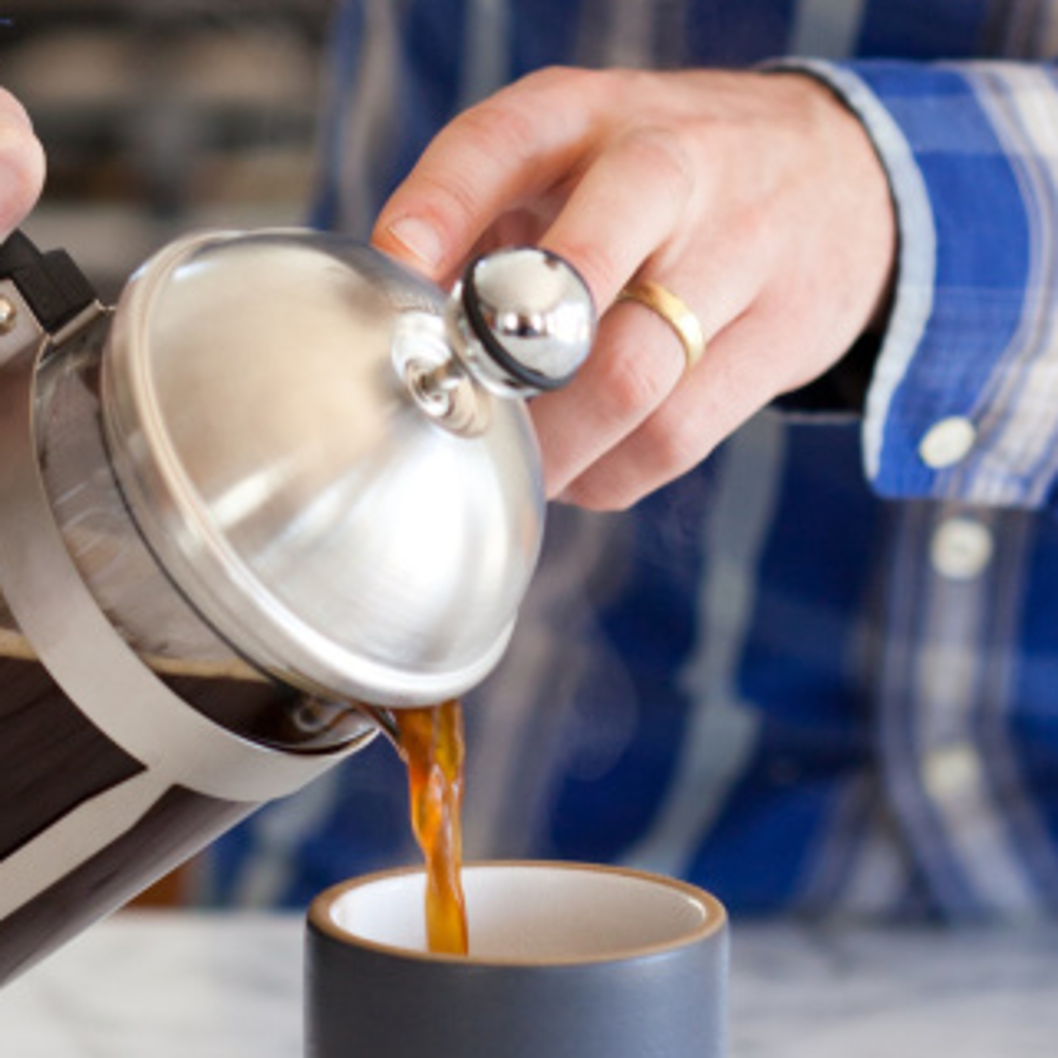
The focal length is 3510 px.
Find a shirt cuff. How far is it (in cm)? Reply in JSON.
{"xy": [990, 275], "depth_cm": 79.7}
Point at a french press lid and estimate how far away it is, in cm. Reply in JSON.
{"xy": [341, 449], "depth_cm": 62.5}
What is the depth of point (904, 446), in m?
0.81
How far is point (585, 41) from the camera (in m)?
1.02
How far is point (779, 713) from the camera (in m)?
1.01
